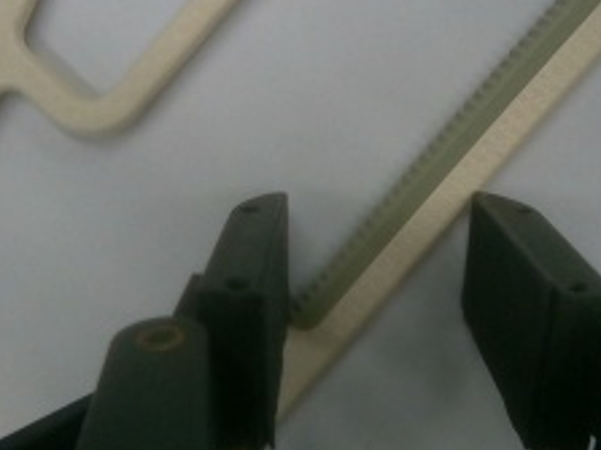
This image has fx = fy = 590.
In this image, the depth of the surface at x=384, y=52 is roughly 3.5 inches.
The distance between the lens and the surface at x=400, y=195 is 3.6 inches.
Between the surface at x=106, y=289 and the surface at x=583, y=413, the nearer to the camera turns out to be the surface at x=583, y=413.
